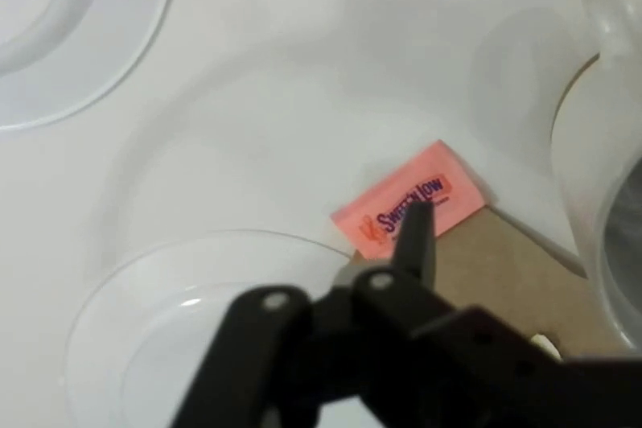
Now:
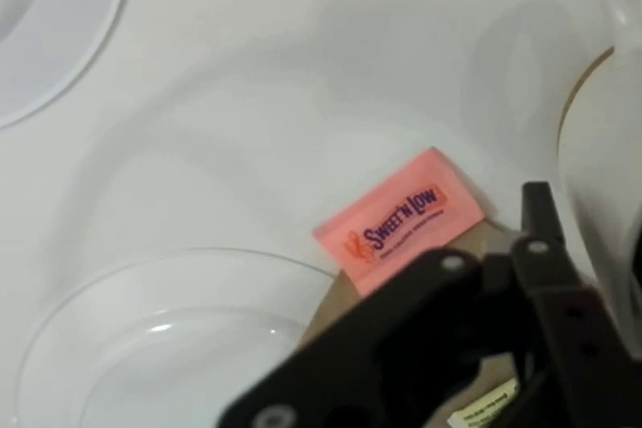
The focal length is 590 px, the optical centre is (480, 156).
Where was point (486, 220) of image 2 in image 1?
[487, 206]
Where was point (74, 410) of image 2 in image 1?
[115, 375]
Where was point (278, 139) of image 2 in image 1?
[301, 132]
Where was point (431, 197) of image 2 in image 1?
[438, 185]
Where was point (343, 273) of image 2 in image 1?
[358, 253]
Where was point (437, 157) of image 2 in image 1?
[443, 149]
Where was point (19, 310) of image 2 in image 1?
[69, 283]
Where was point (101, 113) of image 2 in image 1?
[145, 107]
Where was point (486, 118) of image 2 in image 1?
[487, 114]
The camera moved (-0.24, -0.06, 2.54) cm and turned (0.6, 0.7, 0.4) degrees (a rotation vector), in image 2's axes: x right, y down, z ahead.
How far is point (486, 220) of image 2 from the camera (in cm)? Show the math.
Same point in image 1: (487, 206)
Lens distortion: small
Without the rotation = (487, 206) rotated by (-0.6, -0.7, -0.4) degrees = (480, 212)
Shift in y = 212 - 220 = -8 px, too small to triangulate
Estimated depth ≈ 24.0 cm
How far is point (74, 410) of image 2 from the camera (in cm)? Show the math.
Same point in image 1: (115, 375)
Lens distortion: small
Without the rotation = (115, 375) rotated by (-0.6, -0.7, -0.4) degrees = (105, 386)
Shift in x = 105 - 74 = 31 px
Pixels from centre = 105 - 480 = -375 px
Depth = (focal length * move right - pixels from centre * move ahead) / shift = (590 * (-0.24) - (-375) * 2.54) / 31 = (-141.6 - (-952.5)) / 31 = 810.9 / 31 = 26.2 cm
